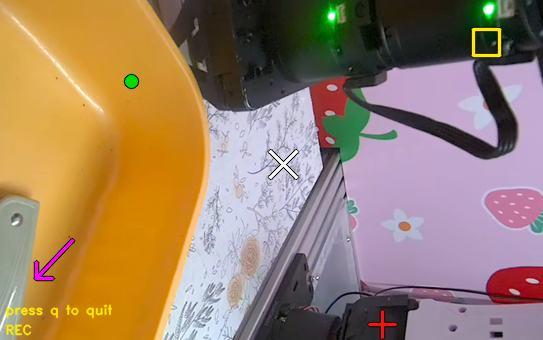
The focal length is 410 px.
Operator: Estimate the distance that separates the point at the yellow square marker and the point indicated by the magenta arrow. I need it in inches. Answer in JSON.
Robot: {"value_in": 8.8}
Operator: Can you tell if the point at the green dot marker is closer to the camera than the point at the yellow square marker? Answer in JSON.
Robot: {"value": false}
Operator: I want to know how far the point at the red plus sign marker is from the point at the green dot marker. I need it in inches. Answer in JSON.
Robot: {"value_in": 12.3}
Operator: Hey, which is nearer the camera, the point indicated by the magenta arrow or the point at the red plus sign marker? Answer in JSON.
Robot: {"value": "point indicated by the magenta arrow"}
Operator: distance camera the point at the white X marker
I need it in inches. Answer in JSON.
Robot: {"value_in": 18.7}
